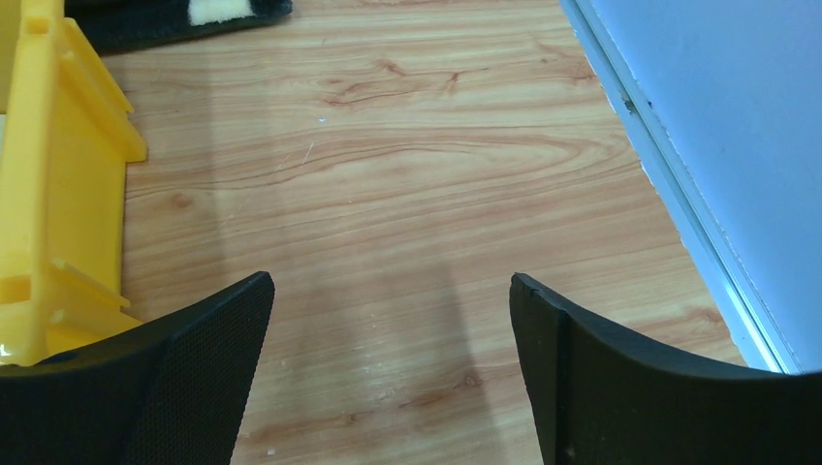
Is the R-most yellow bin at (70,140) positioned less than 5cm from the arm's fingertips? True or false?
False
